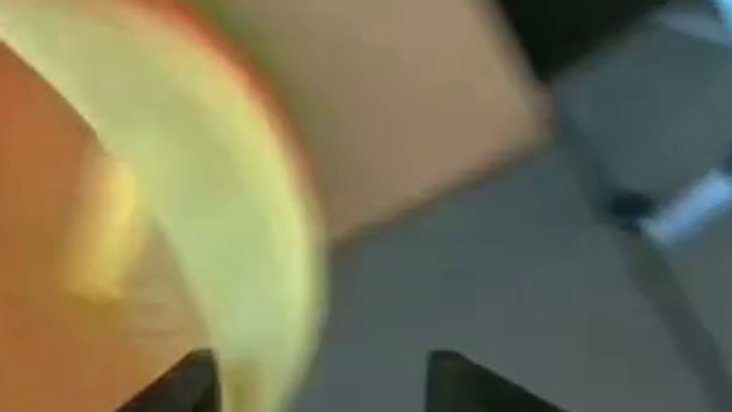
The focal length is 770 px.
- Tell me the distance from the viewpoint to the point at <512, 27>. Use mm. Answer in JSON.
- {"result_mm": 230}
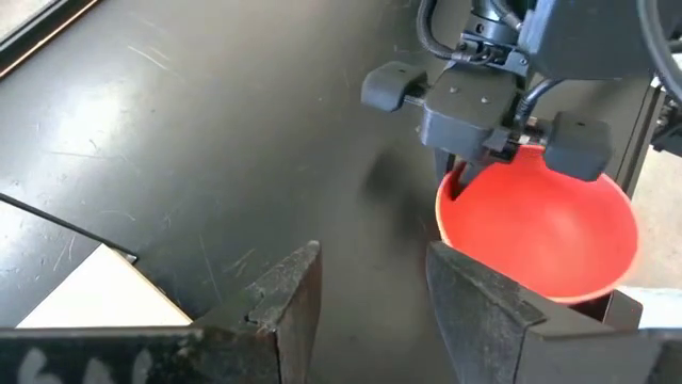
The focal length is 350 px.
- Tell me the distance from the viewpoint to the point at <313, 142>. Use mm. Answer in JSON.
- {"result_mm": 394}
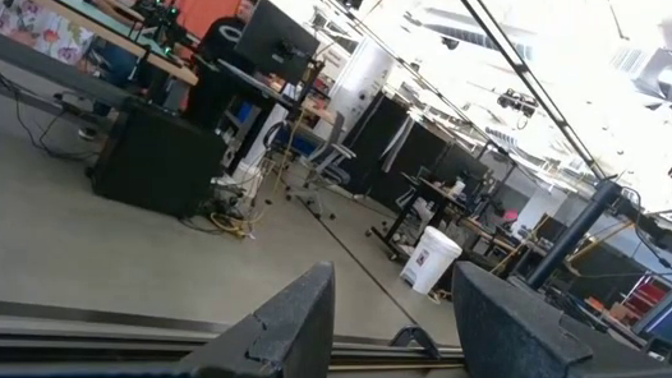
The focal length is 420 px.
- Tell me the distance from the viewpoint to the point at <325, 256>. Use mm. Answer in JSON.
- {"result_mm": 3630}
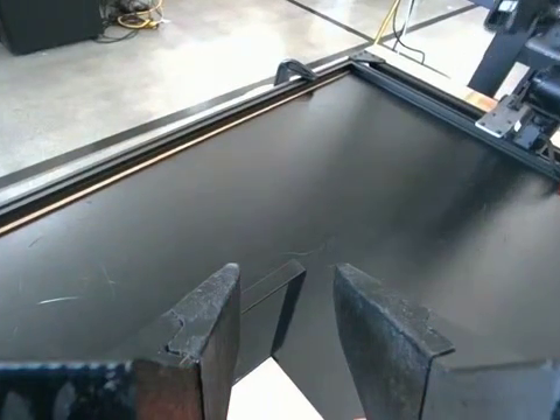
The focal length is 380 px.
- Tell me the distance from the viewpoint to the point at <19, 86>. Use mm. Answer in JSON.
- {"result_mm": 2052}
